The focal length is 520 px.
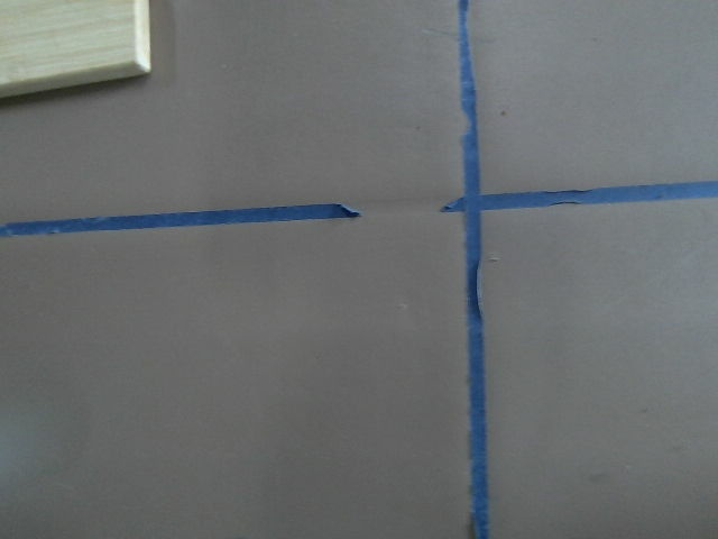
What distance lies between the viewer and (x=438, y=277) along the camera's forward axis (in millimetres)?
334

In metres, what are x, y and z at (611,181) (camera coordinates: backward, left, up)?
(-0.324, -0.157, 0.054)

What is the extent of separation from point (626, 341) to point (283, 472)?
0.23m

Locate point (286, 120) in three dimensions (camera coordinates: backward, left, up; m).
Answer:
(-0.355, 0.051, 0.101)

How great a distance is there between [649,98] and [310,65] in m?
0.22

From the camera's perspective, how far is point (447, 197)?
1.105 ft

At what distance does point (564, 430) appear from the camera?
1.040ft

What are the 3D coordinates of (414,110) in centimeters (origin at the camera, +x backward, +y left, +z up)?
(-34.4, -3.6, 10.4)

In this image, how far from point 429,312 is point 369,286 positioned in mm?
42

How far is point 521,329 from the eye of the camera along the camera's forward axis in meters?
0.33

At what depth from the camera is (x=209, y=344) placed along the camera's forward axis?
35.2 centimetres

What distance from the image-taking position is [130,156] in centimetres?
37.0

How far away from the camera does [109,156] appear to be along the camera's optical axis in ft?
1.22

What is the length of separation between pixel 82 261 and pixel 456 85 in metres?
0.29

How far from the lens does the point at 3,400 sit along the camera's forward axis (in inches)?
14.55

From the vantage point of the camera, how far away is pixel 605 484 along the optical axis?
31.2 cm

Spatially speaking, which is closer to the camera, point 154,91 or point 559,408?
point 559,408

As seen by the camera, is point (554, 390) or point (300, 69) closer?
point (554, 390)

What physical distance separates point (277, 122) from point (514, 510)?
29.3 centimetres

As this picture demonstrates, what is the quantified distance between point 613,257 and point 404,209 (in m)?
0.13
